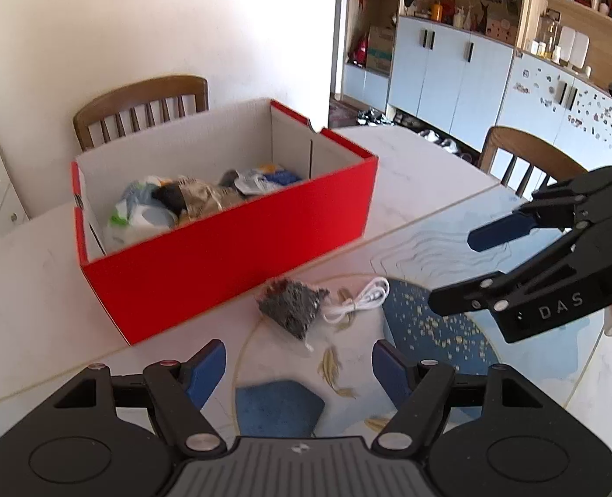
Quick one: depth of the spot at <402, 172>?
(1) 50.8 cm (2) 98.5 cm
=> 1
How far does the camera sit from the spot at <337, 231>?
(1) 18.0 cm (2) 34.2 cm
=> 2
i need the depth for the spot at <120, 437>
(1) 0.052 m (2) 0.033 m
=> 1
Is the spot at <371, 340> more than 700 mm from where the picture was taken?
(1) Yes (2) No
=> 2
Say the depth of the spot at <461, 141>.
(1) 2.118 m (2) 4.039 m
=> 1
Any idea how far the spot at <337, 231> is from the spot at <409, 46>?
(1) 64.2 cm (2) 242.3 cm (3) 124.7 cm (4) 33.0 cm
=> 2
